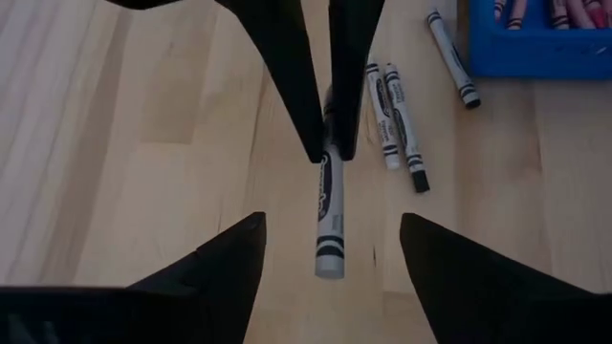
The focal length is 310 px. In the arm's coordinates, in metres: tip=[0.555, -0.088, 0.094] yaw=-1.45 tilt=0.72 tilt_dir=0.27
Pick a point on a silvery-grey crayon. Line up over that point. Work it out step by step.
Silvery-grey crayon: at (329, 225)
Spot straight below the gripper: (337, 228)
Offset right in the image ≈ -0.001 m
Offset up in the image ≈ -0.001 m
Image right, in the arm's axes = (cos(yaw), sin(yaw)) = (cos(-1.45), sin(-1.45)) = (0.121, -0.993)
Image up, in the arm's axes = (-sin(yaw), cos(yaw)) = (0.993, 0.121)
Move = offset right × image right + offset up × image up = -0.001 × (0.121, -0.993) + (-0.001) × (0.993, 0.121) = (-0.001, 0.001) m
Goal = tip + move = (0.555, -0.088) + (-0.001, 0.001) = (0.554, -0.087) m
Distance to move = √((-0.001)² + 0.001²) = 0.001 m
Lined up before the move (within 0.02 m)? 0.001 < 0.02, so yes
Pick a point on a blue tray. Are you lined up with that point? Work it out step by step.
Blue tray: at (535, 48)
Spot straight below the gripper: (337, 228)
Offset right in the image ≈ 0.106 m
Offset up in the image ≈ 0.098 m
Image right, in the arm's axes = (cos(yaw), sin(yaw)) = (cos(-1.45), sin(-1.45)) = (0.121, -0.993)
Image up, in the arm's axes = (-sin(yaw), cos(yaw)) = (0.993, 0.121)
Move = offset right × image right + offset up × image up = 0.106 × (0.121, -0.993) + 0.098 × (0.993, 0.121) = (0.110, -0.093) m
Goal = tip + move = (0.555, -0.088) + (0.110, -0.093) = (0.665, -0.181) m
Distance to move = √(0.110² + (-0.093)²) = 0.144 m
Lined up (within 0.02 m)? 0.144 ≥ 0.02, so no
